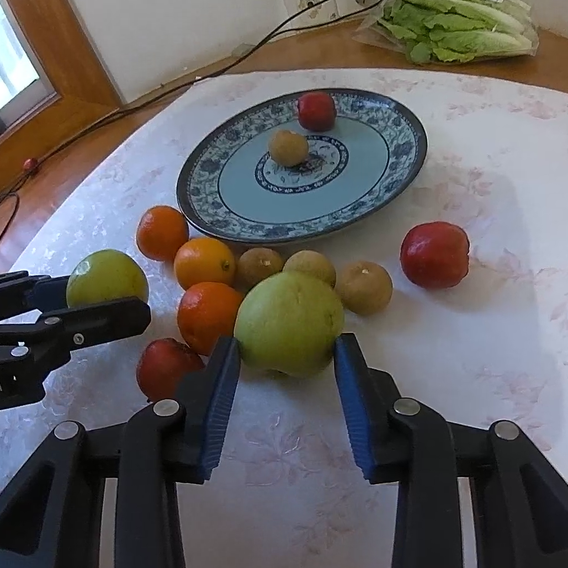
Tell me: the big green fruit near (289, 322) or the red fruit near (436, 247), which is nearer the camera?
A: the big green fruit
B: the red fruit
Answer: A
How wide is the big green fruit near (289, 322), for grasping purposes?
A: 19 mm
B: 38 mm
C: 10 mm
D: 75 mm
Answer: B
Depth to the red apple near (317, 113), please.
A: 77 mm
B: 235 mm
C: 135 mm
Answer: B
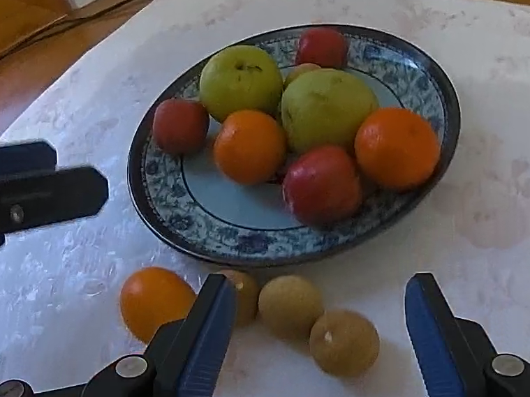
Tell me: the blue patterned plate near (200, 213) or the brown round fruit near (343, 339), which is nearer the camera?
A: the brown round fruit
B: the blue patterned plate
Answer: A
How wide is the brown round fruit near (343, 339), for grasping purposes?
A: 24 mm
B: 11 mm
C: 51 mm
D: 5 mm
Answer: A
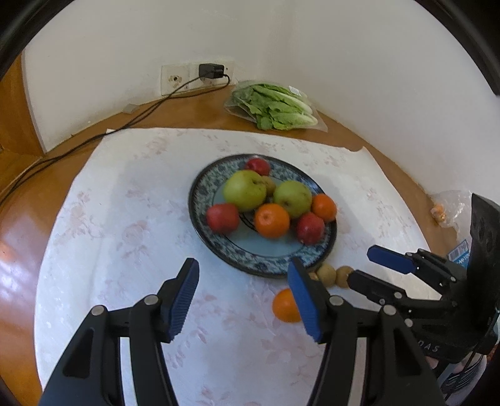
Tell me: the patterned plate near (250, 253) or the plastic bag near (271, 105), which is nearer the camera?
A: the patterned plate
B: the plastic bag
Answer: A
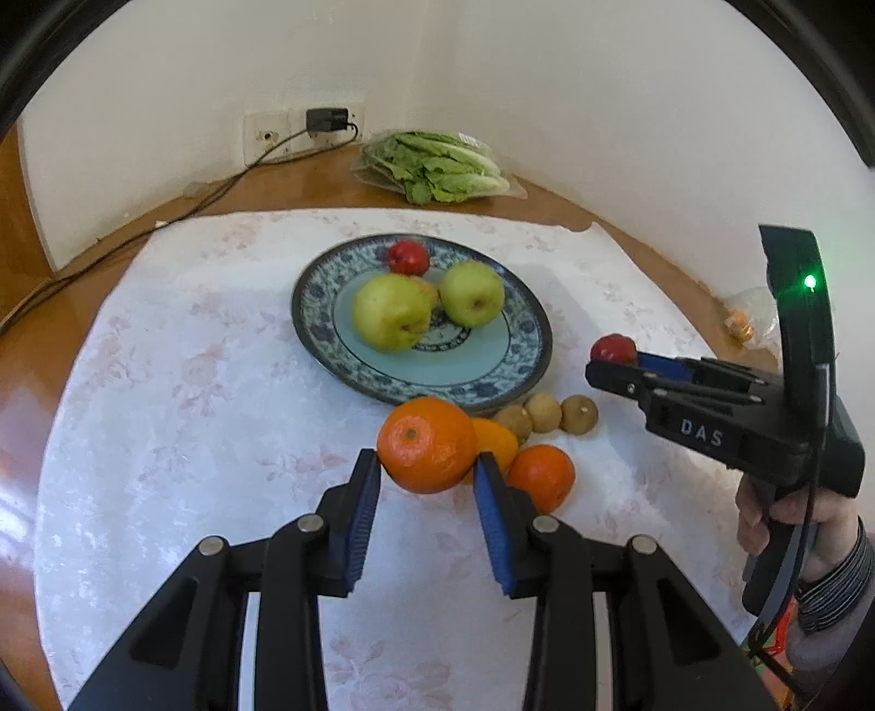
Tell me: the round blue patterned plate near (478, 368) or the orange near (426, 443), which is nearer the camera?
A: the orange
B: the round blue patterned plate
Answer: A
